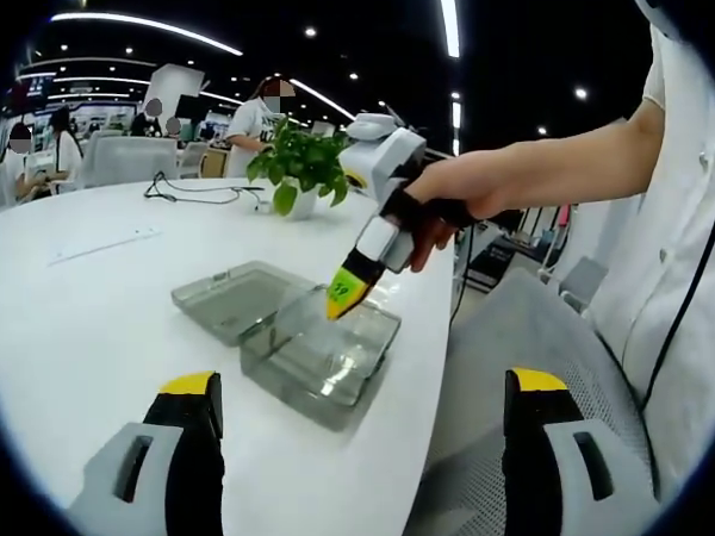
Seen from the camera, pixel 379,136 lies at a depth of 0.208 m.
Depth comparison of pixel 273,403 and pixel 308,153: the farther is pixel 308,153.
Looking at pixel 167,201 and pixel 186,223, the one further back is pixel 167,201.
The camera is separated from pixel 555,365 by 0.181 m.
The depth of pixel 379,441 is 0.186 m.
